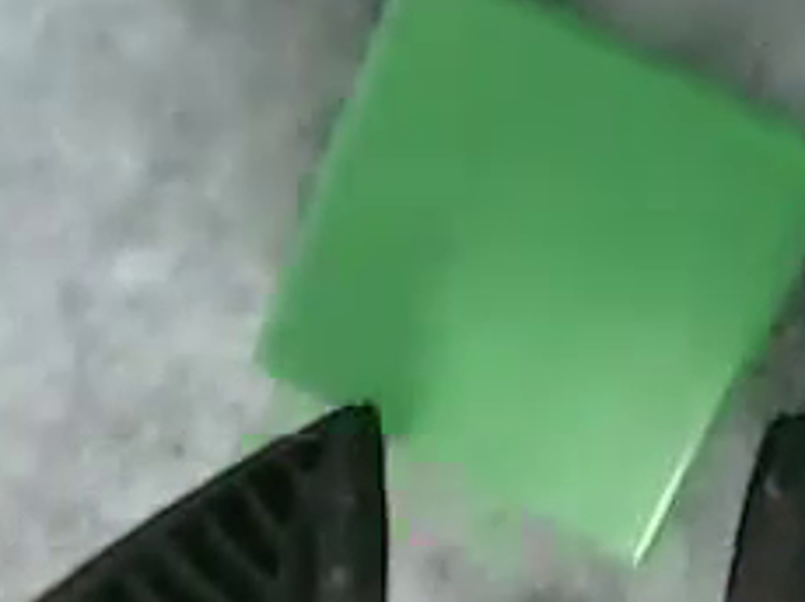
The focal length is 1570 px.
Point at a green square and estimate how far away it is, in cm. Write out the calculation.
Location: (554, 243)
Opposite edges: (327, 157), (748, 363)
Size in pixels = sqrt((748 - 327)^2 + (363 - 157)^2) = 469 px
Actual size: about 3.7 cm
Distance from the camera = focal length * actual size / size in pixels = 1570 * 3.7 / 469 = 12.4 cm
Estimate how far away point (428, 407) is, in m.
0.128
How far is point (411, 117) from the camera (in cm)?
12.3
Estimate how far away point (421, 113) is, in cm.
12.3
